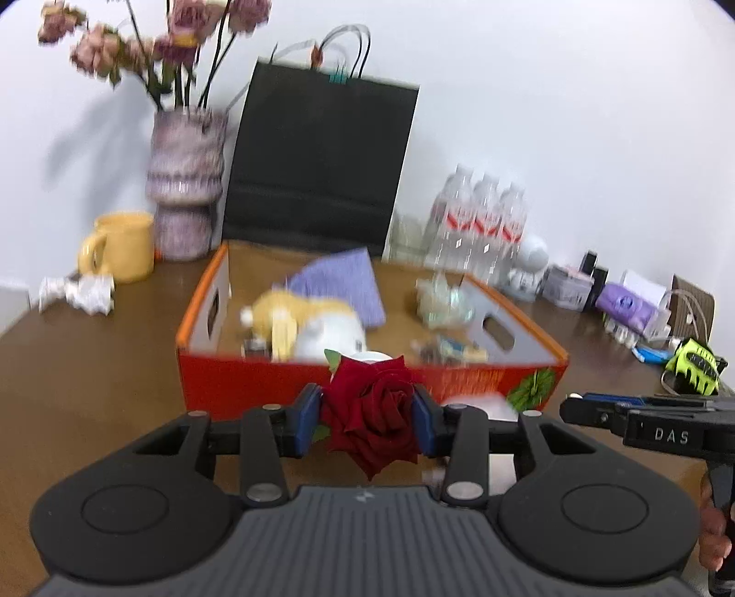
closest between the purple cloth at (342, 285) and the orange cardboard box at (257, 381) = The orange cardboard box
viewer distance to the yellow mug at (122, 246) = 0.372m
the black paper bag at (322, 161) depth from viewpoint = 0.475m
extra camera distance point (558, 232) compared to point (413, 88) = 0.282m
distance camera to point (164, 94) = 0.372m
